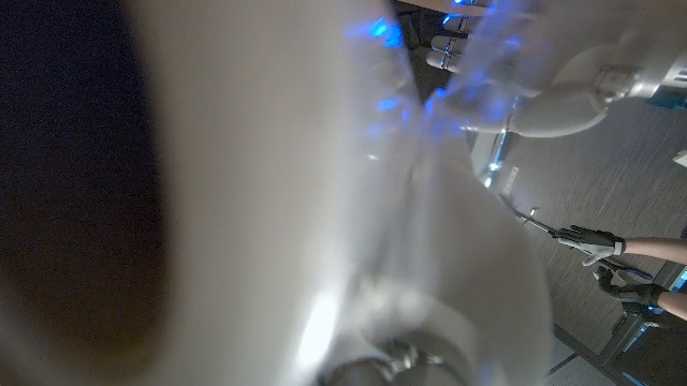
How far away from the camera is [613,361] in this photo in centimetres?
160.8

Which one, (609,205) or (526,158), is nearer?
(609,205)

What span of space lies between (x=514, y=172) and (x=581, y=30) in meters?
2.067

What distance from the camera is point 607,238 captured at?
3.730 ft

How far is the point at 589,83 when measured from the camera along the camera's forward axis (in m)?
0.218

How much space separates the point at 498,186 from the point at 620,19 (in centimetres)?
214.0

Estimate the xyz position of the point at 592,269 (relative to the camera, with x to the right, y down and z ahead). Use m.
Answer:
(1.744, 0.450, 1.641)

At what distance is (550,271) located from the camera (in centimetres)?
184.5

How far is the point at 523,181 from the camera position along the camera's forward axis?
1879 millimetres

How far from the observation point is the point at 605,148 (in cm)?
149.2

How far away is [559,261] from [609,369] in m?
0.690

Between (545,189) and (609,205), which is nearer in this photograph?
(609,205)

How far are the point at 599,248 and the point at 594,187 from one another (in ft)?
2.126

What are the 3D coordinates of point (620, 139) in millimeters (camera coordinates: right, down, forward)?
(1702, -330, 1438)

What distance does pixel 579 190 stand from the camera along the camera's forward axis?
63.41 inches

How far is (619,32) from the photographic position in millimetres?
212

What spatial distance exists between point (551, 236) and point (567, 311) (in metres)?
0.540

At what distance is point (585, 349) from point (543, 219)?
0.895 meters

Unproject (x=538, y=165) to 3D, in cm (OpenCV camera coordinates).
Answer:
(149.6, -23.2, 178.7)

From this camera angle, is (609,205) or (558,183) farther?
(558,183)

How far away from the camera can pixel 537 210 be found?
1817 mm
